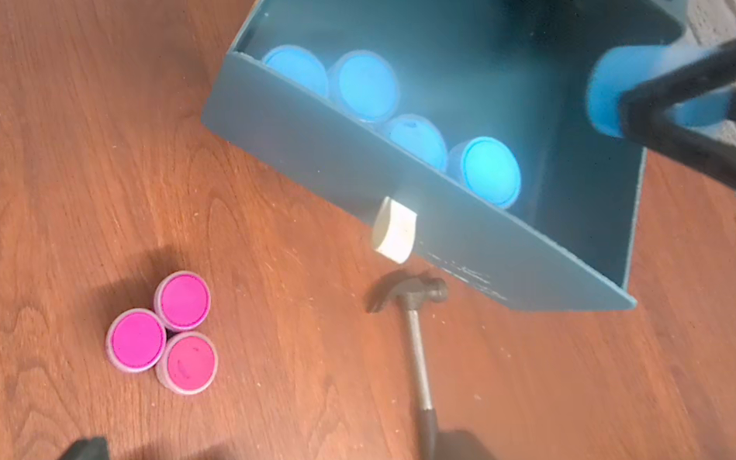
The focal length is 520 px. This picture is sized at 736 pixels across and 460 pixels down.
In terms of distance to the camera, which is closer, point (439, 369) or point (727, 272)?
point (439, 369)

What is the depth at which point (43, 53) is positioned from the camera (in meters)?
0.32

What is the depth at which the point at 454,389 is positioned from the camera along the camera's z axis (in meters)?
0.43

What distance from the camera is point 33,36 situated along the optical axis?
31.9 cm

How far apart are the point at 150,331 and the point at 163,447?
7.2 centimetres

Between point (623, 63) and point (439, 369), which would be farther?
point (439, 369)

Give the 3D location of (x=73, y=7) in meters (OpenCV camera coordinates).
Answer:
(-0.215, -0.151, 0.335)

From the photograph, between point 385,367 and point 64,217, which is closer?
point 64,217

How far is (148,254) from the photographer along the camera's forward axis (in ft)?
1.10

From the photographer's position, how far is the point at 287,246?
1.262ft

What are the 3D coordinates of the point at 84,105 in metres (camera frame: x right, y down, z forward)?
(-0.197, -0.080, 0.328)

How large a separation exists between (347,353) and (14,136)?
0.880 feet

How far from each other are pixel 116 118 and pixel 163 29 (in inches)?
3.10

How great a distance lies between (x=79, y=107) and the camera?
327 millimetres

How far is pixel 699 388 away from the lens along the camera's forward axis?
1.835 feet

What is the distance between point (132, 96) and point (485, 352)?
33.0 centimetres

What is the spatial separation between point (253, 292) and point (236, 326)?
25 millimetres

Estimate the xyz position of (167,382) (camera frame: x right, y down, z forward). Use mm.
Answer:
(-120, 84, 307)

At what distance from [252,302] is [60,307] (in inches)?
4.89

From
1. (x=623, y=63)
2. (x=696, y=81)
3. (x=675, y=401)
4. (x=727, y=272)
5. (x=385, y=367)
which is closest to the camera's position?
(x=696, y=81)

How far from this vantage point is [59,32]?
1.075ft

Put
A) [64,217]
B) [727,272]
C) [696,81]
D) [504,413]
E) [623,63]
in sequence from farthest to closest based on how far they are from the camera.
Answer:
1. [727,272]
2. [504,413]
3. [64,217]
4. [623,63]
5. [696,81]

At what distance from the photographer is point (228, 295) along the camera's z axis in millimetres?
357
